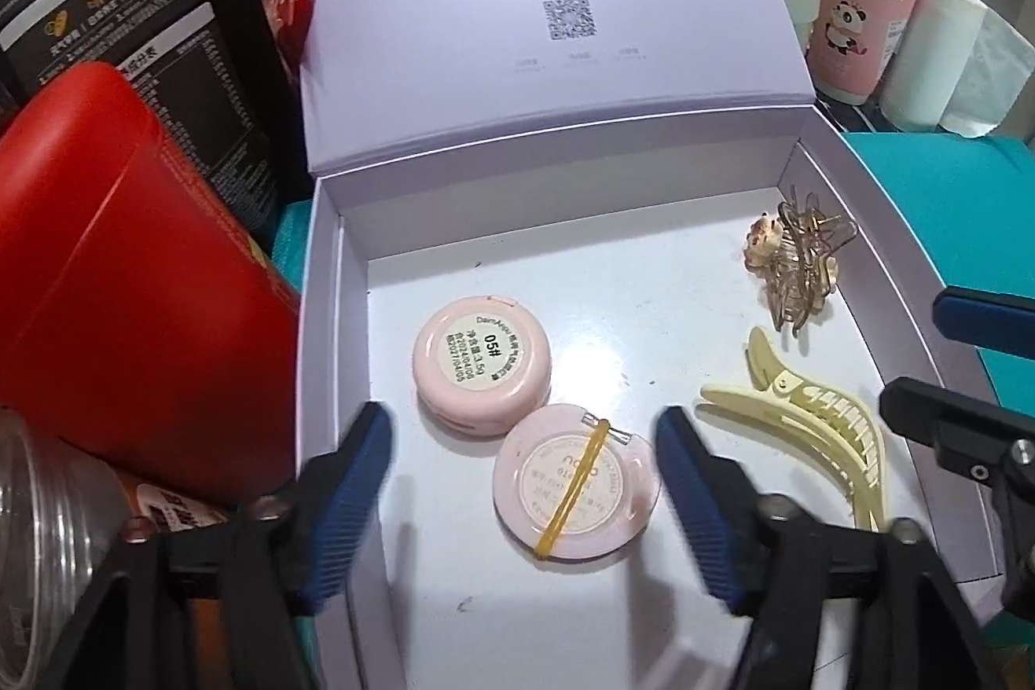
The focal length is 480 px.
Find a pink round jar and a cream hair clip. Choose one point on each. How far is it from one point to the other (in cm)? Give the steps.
Pink round jar: at (482, 375), depth ≈ 16.0 cm
Cream hair clip: at (820, 430), depth ≈ 14.3 cm
Gap in the image plane ≈ 12.2 cm
Depth gap = 16.0 − 14.3 = 1.7 cm
Straight-line distance = √(gap in the image plane² + depth gap²) = √(12.2² + 1.7²) = 12.3 cm
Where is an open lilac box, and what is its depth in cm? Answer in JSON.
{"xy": [332, 351], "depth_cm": 15.5}
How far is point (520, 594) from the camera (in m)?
0.138
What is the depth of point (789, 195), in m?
0.217
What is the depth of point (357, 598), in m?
0.115
